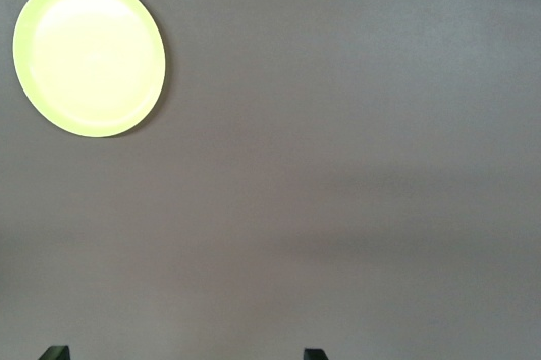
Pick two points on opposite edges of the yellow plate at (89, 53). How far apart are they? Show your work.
Actual span ≈ 18.5 cm
Opposite edges: (13, 56), (164, 56)
Span in pixels = 164 − 13 = 151 px
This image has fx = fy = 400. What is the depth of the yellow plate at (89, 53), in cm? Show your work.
Distance from the camera = focal length × actual span / span in pixels = 400 × 18.5 / 151 = 49.0 cm
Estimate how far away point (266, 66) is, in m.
0.50
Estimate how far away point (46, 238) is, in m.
0.58
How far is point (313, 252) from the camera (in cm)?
59.3
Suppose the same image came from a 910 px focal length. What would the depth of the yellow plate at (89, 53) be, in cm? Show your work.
Distance from the camera = focal length × actual span / span in pixels = 910 × 18.5 / 151 = 111.5 cm
